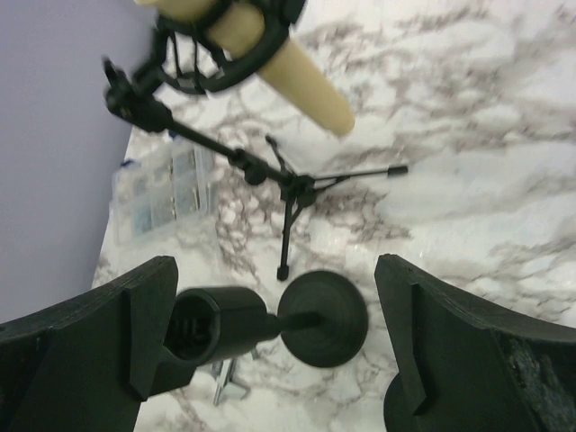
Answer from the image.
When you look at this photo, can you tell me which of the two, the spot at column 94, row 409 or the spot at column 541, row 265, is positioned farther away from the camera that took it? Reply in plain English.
The spot at column 541, row 265 sits farther back.

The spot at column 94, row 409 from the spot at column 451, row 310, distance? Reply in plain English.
0.09 metres or so.

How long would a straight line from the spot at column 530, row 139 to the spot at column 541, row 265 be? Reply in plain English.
I'd say 0.12 metres.

